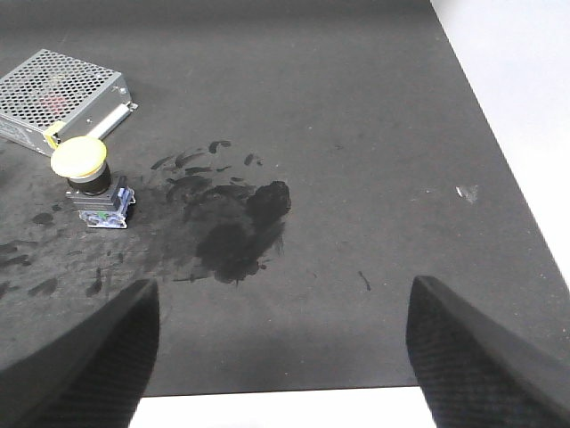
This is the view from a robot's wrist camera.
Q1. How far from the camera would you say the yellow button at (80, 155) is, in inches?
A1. approx. 13 inches

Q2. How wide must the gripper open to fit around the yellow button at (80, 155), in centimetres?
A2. approx. 4 centimetres

